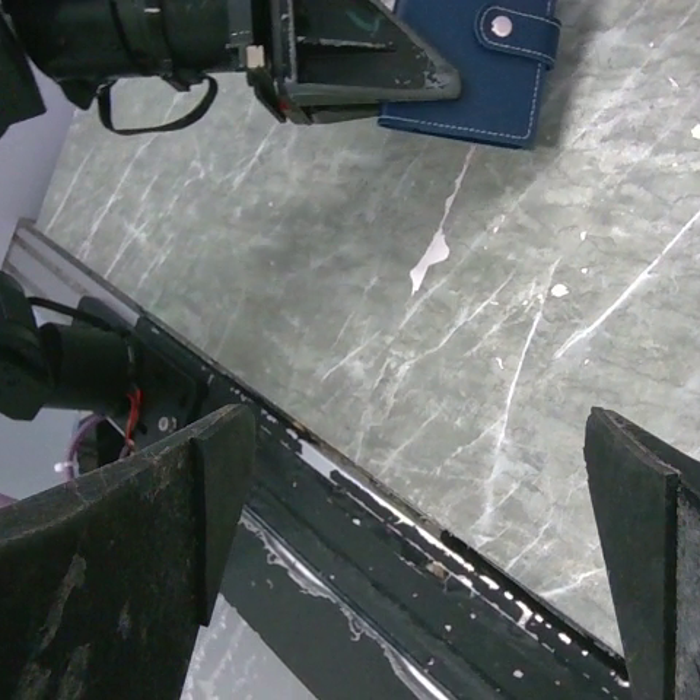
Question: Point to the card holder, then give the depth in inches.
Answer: (471,63), 12 inches

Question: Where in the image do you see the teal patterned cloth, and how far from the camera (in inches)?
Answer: There isn't a teal patterned cloth in this view.

